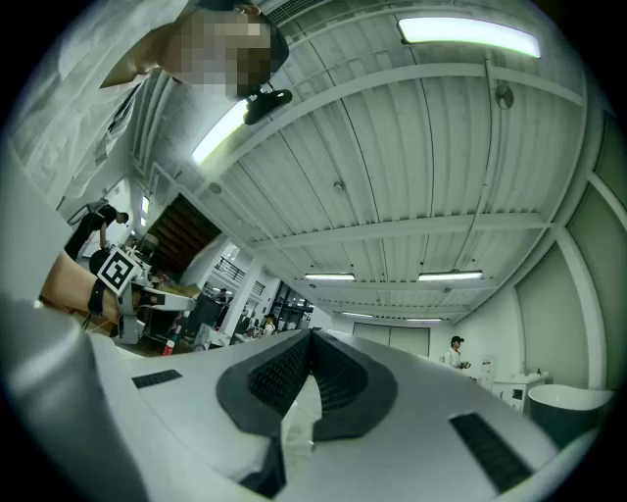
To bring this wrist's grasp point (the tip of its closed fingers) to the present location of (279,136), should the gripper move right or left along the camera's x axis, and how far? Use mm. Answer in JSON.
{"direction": "left", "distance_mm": 351}

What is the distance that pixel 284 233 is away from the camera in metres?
2.90

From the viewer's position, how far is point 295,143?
1.43m

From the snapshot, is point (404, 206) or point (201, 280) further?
point (201, 280)

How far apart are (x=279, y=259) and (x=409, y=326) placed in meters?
6.30

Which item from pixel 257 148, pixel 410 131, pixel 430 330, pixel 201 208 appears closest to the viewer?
pixel 410 131

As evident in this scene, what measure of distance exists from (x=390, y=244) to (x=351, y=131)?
5.960 ft

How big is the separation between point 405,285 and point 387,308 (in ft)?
6.98

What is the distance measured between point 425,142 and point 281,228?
253.8 cm

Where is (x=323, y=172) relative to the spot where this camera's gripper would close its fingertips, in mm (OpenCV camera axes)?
(160, -1055, 1539)

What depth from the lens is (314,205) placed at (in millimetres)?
2120

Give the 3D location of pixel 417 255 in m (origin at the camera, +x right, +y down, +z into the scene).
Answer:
(1.915, 0.019, 2.299)

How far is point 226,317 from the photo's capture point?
2783 mm

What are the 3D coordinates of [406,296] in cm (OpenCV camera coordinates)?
(276.7, 123.3, 376.3)

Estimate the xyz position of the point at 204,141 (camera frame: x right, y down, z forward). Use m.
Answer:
(-1.237, -1.305, 1.222)

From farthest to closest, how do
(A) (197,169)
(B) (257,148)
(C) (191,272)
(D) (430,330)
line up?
(D) (430,330) → (C) (191,272) → (A) (197,169) → (B) (257,148)

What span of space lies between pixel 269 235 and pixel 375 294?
3.50 m

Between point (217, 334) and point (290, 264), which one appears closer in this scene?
point (217, 334)

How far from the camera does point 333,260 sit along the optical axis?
318.0cm

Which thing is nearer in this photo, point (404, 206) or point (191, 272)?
point (404, 206)

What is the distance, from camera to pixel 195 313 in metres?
2.32

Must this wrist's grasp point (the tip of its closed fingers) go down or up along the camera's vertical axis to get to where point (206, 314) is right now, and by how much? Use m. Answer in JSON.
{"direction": "down", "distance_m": 1.171}

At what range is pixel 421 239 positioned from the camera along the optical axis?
200.2 centimetres

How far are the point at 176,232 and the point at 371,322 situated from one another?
314.28 inches

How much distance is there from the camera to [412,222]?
1.75 m

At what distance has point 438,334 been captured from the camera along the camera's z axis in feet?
15.35

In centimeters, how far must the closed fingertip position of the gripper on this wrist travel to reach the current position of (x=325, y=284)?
416.9
